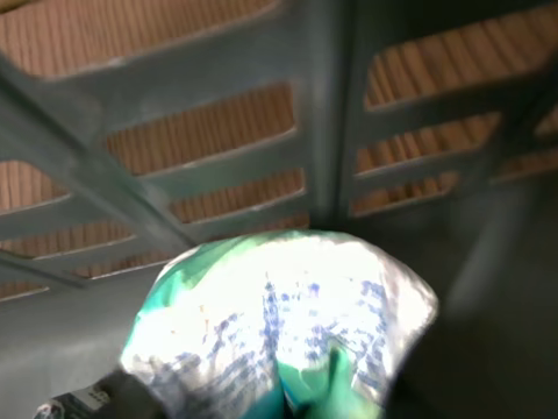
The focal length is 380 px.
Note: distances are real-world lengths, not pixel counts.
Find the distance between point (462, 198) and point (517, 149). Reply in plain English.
The distance separating point (462, 198) and point (517, 149) is roughly 2.9 centimetres.
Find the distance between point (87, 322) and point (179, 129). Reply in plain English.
The distance separating point (87, 322) and point (179, 129) is roughly 8.9 centimetres.
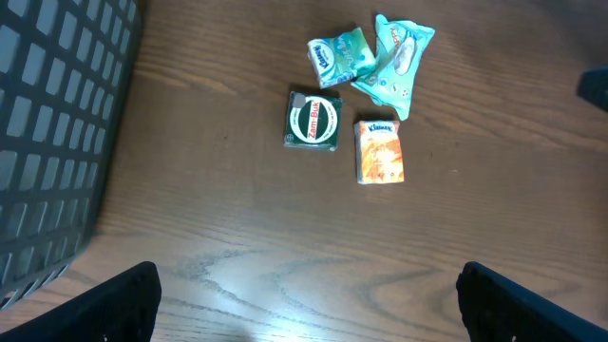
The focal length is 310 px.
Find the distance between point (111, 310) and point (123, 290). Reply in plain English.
The distance separating point (111, 310) and point (123, 290) is roughly 0.5 centimetres.
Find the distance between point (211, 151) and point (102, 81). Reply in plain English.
The distance separating point (211, 151) and point (102, 81) is roughly 12.9 centimetres.
